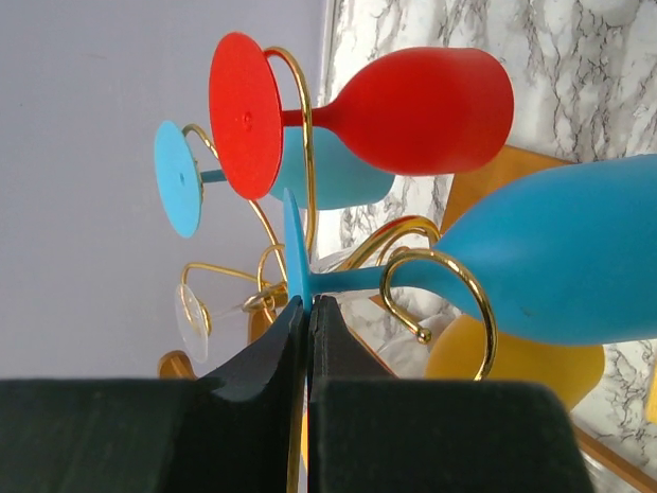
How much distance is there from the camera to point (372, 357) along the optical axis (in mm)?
90

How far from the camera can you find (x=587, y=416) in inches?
16.59

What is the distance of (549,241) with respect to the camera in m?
0.150

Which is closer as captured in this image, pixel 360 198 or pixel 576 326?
pixel 576 326

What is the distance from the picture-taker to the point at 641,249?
0.145 meters

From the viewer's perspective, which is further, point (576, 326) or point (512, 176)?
point (512, 176)

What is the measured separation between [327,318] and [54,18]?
0.534 m

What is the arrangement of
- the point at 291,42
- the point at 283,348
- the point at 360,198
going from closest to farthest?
the point at 283,348
the point at 360,198
the point at 291,42

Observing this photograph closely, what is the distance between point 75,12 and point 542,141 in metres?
0.529

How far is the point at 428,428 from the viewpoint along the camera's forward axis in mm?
32

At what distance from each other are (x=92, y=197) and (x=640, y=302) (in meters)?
0.587

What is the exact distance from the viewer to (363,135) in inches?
9.09

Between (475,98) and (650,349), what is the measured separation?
30.5 cm

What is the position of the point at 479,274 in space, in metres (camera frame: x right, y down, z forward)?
(0.057, 0.011, 0.157)

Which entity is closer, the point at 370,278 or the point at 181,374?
the point at 370,278

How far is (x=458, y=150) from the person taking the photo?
0.248 metres

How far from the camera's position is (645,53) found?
1.129ft

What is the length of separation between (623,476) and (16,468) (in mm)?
503

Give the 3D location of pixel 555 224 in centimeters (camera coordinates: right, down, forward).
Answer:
(8.4, -0.8, 15.1)

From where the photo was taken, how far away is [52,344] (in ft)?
1.890

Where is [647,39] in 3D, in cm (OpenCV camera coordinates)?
(26.5, -17.1, 34.2)

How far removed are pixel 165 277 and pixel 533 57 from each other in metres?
0.569

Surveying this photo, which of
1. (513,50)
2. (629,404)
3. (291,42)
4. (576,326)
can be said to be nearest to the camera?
(576,326)
